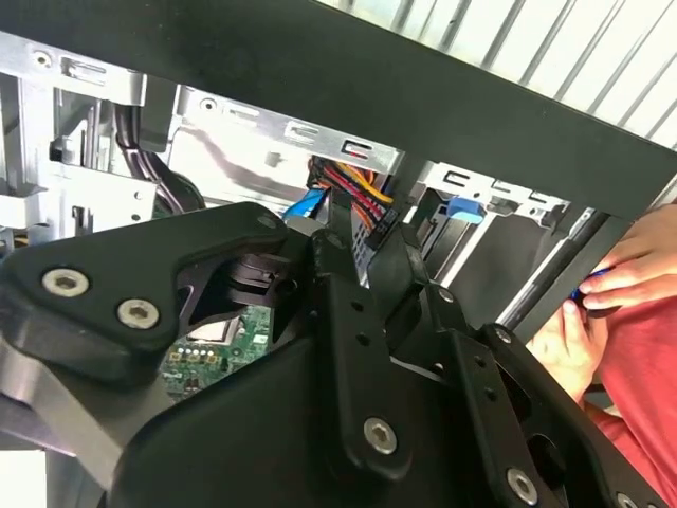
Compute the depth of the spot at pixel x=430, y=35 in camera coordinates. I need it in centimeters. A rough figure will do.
Approx. 31 cm

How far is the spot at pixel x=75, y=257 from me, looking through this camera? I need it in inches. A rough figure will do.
Approx. 3 in

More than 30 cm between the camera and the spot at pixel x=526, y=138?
No

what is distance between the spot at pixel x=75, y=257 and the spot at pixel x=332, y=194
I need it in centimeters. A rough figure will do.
Approx. 9 cm

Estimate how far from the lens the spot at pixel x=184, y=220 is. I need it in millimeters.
Approx. 98 mm

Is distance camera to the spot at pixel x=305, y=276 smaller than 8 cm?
No

